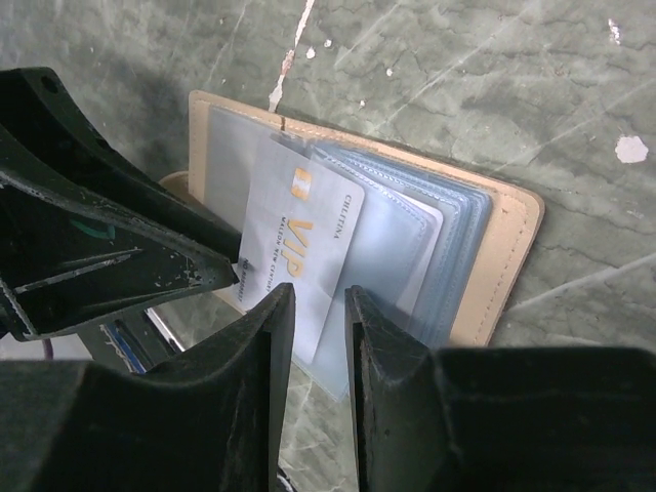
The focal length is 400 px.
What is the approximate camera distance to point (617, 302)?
0.11 metres

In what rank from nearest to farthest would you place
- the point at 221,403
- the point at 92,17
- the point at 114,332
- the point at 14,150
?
the point at 221,403
the point at 14,150
the point at 92,17
the point at 114,332

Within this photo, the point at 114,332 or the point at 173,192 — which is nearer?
the point at 173,192

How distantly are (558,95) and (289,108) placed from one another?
0.10 metres

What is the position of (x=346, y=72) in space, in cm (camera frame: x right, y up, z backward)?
(0.4, 6.3, -14.7)

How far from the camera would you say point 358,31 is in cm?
14.1

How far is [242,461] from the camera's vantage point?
0.07m

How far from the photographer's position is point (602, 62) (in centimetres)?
10.3

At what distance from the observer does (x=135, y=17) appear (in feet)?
0.70

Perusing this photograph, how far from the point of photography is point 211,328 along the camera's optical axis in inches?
9.32

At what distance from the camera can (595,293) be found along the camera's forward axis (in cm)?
11.6

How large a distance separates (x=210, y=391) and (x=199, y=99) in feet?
0.57

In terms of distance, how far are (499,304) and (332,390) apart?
0.08 metres

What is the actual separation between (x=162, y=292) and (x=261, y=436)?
0.11 meters

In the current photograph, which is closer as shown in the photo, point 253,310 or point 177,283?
point 253,310

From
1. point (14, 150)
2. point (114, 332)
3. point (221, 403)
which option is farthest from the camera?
point (114, 332)

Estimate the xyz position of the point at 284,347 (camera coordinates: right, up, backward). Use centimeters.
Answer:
(-1.5, -3.0, -11.5)

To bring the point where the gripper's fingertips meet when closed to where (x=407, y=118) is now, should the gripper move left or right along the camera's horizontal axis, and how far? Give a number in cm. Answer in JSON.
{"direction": "right", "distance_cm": 2.8}

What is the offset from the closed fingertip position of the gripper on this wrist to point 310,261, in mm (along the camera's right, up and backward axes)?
(-7, 9, -9)

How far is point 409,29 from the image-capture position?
0.13 metres

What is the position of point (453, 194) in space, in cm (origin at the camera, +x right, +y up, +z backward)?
(3.6, 1.5, -12.2)

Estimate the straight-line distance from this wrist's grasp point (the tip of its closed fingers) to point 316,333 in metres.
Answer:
0.03

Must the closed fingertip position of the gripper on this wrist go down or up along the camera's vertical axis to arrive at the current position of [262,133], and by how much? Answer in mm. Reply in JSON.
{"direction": "up", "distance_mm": 62}

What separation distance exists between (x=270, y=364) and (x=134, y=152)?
205 millimetres

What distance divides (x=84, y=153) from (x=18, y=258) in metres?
0.05

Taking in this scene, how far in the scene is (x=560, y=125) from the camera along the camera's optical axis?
11.2 centimetres

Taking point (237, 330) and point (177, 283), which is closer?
point (237, 330)
